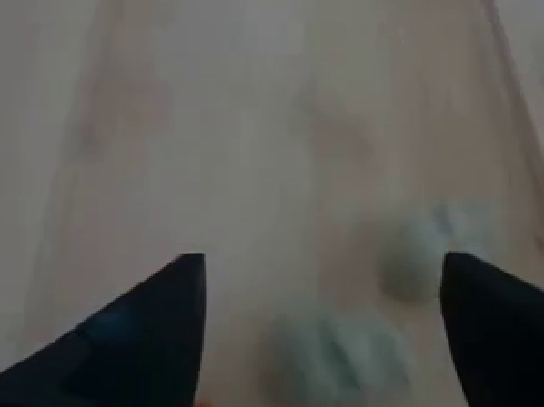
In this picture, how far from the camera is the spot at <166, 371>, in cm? 8cm
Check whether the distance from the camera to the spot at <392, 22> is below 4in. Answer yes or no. no
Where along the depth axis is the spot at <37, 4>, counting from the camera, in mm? 193mm
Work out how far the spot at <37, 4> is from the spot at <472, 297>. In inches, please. 7in
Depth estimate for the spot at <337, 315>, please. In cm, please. 15cm
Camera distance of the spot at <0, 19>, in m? 0.19m
